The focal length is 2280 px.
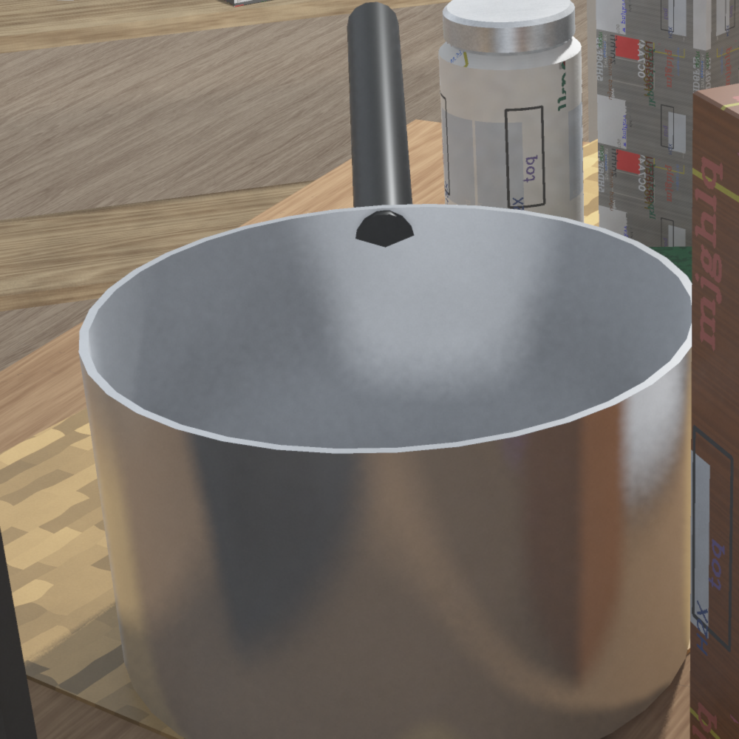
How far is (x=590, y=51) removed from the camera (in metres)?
1.490

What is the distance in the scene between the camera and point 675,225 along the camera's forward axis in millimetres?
1014

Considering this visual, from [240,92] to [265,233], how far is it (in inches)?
103.31

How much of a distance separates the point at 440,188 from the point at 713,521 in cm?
55.2

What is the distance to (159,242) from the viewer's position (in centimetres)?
215.6

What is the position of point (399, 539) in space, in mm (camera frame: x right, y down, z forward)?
(9, 49, 655)

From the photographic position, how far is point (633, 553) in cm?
69.3

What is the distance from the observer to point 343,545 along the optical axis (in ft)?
2.158

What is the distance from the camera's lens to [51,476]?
89.7 cm

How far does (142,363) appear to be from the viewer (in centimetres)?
78.7

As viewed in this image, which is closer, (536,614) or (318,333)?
(536,614)

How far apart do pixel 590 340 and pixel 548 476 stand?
0.158 meters

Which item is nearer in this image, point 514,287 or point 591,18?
point 514,287

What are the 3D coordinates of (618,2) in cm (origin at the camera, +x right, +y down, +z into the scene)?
(10.8, -16.0, 99.4)

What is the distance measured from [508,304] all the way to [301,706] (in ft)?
0.656

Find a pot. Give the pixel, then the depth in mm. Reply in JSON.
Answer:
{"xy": [401, 541], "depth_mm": 656}

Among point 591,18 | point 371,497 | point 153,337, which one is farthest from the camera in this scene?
point 591,18

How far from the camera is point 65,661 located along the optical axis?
770 millimetres
